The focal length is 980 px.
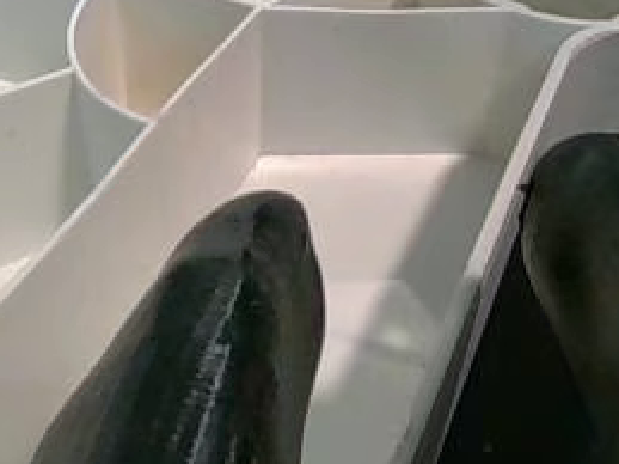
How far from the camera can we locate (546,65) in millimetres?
168

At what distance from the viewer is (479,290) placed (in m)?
0.121

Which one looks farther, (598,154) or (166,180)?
(166,180)

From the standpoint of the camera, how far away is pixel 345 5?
0.180 m

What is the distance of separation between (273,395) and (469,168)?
116 millimetres

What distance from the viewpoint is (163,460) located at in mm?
63

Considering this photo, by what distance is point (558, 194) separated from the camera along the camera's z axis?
95 mm

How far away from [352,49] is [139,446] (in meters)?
0.117

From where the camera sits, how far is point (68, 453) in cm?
6.7

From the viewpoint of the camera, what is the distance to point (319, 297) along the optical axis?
0.324 ft

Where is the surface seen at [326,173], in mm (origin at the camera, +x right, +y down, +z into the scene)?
(3, -11, 180)

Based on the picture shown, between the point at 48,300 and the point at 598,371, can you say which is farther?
the point at 48,300

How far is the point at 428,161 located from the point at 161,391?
0.400 ft

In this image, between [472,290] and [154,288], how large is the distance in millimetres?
51

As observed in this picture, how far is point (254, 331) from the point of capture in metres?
0.074

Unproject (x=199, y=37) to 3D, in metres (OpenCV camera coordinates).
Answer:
(-0.021, -0.037, 0.180)

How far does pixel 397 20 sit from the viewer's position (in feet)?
0.547

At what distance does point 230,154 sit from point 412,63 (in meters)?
0.036

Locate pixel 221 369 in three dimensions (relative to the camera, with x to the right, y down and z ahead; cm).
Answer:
(-0.6, 0.9, 6.9)

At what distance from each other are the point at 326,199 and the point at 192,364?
0.108 metres

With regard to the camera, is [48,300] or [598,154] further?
[48,300]
